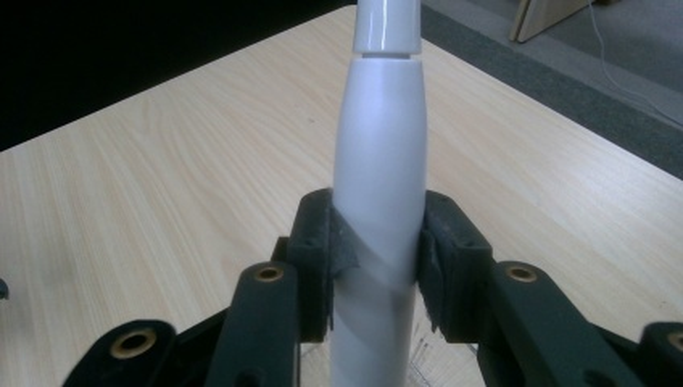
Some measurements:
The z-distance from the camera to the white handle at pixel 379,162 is 8.3 cm.
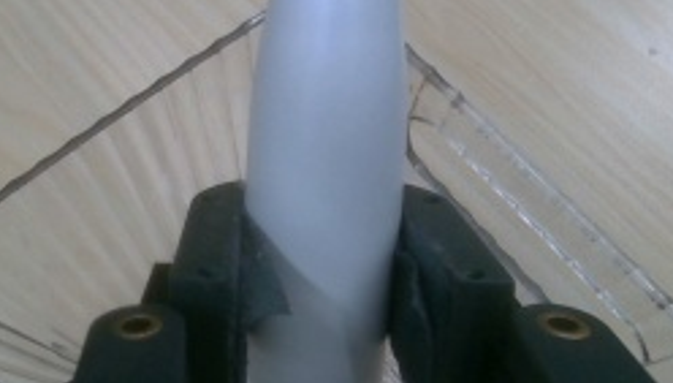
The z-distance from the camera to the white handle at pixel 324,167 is 8.4 cm.
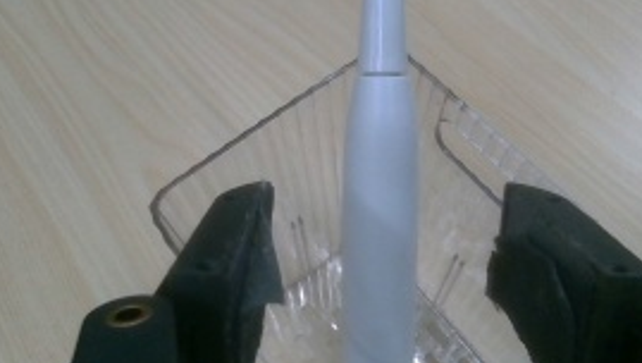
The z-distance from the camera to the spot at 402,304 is 14.8 cm.
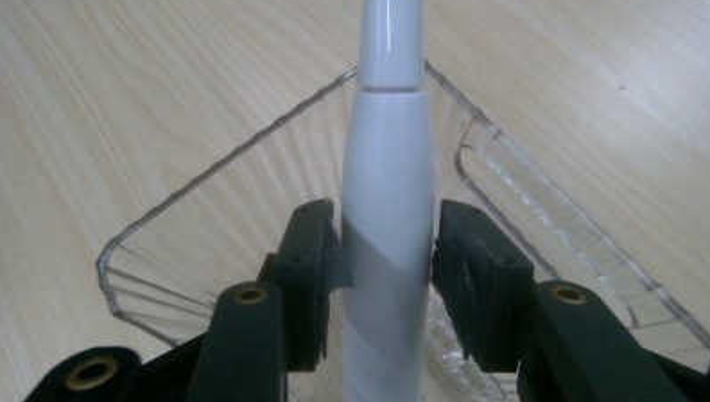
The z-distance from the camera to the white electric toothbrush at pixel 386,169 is 8.2 cm.
